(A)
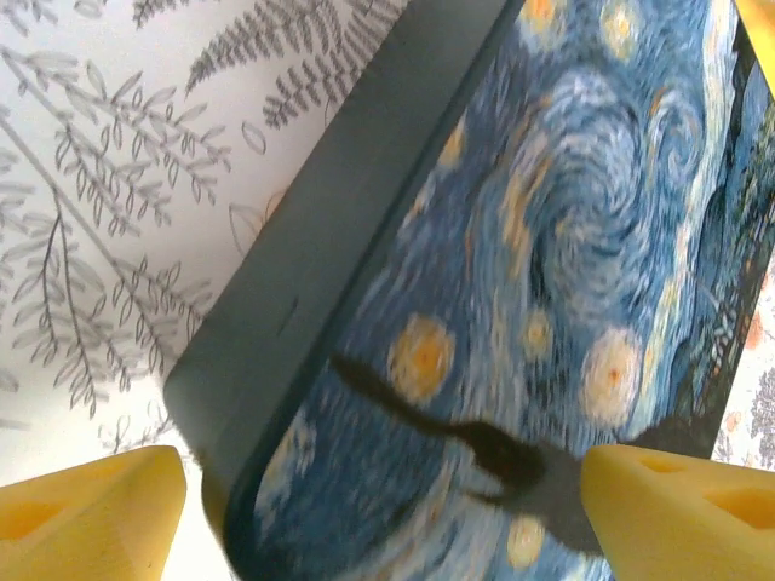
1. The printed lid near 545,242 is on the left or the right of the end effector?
Right
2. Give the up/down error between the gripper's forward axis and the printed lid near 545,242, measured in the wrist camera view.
Up: 4.0 cm
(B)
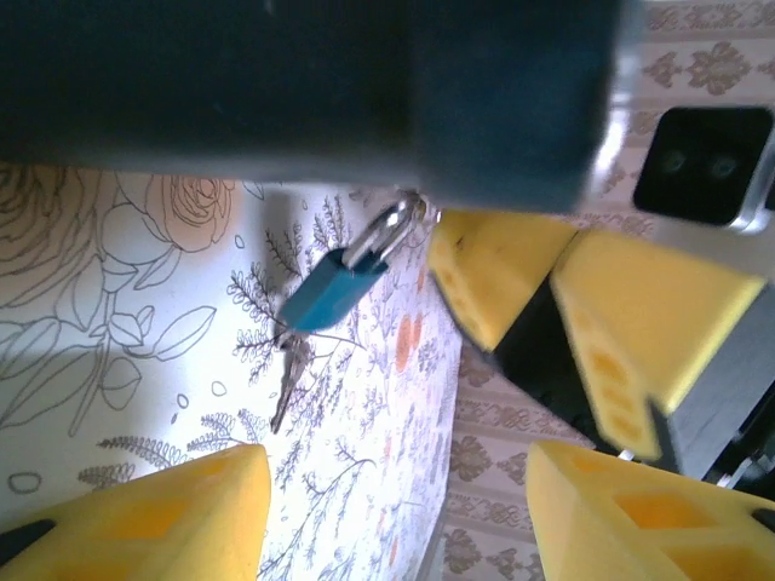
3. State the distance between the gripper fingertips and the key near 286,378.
6.8 cm
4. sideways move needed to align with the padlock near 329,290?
Left: 1.8 cm
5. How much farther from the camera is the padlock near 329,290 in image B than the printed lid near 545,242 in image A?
3.2 cm
